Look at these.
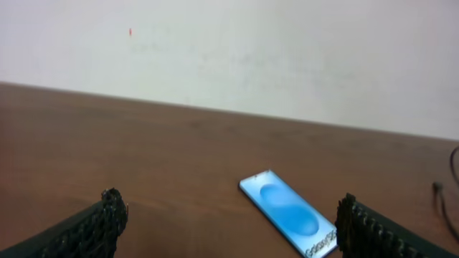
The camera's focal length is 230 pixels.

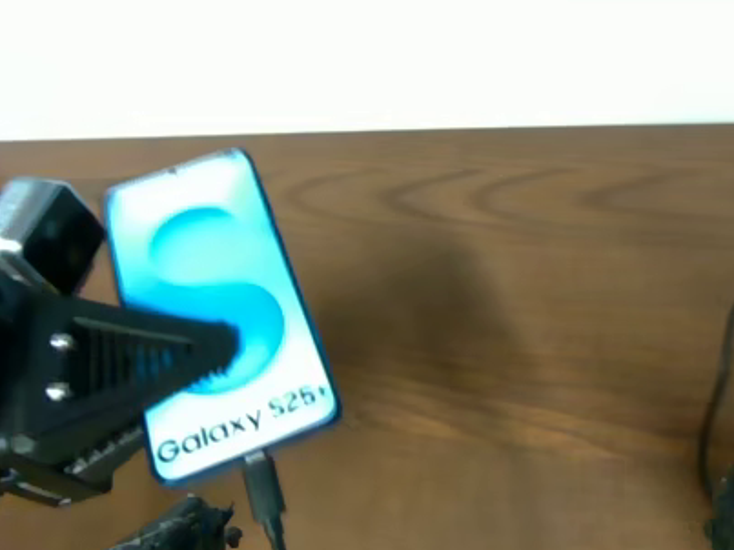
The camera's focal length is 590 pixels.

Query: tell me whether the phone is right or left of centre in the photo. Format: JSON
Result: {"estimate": "left"}
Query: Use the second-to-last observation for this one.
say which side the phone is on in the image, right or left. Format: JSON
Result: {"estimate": "right"}
